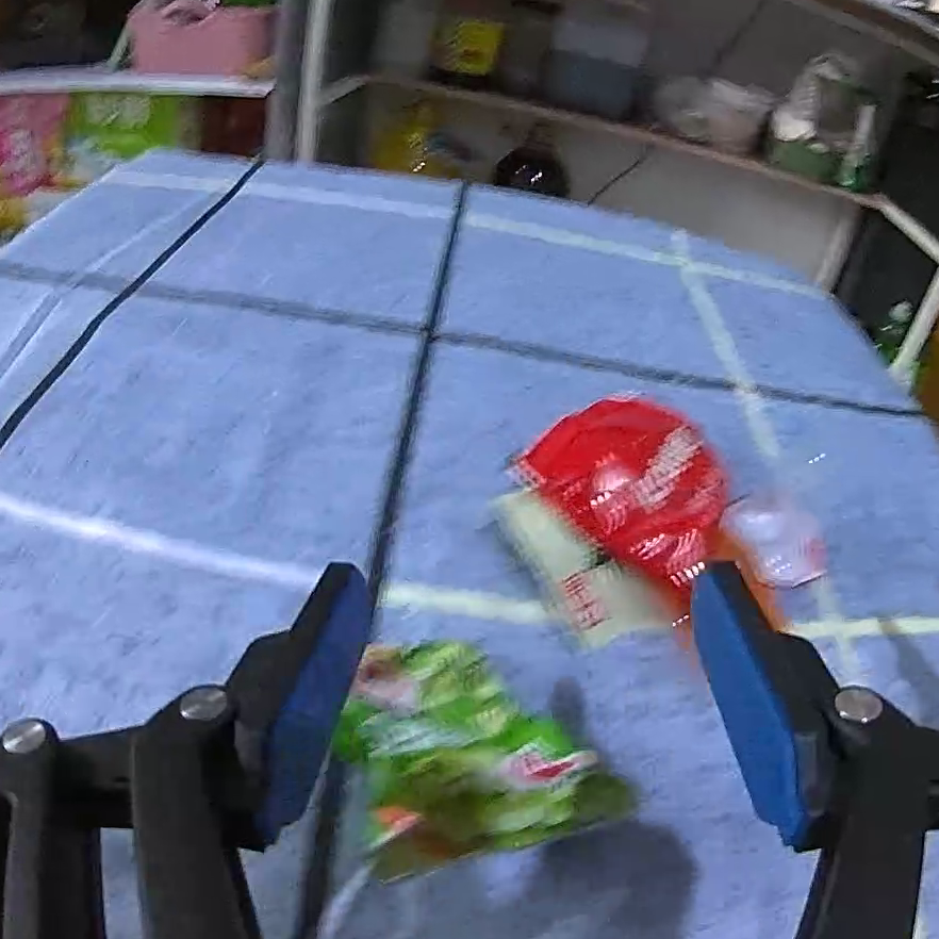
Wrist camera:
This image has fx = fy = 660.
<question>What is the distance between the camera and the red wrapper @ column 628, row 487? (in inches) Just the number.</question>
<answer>8.5</answer>
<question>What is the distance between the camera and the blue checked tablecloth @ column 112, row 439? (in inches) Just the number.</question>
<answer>8.5</answer>
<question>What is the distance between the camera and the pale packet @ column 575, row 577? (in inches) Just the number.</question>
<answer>7.9</answer>
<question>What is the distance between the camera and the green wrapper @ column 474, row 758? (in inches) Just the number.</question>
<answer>5.1</answer>
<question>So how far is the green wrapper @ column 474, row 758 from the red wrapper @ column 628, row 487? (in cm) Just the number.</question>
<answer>11.0</answer>
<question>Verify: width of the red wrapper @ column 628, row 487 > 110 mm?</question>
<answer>No.</answer>
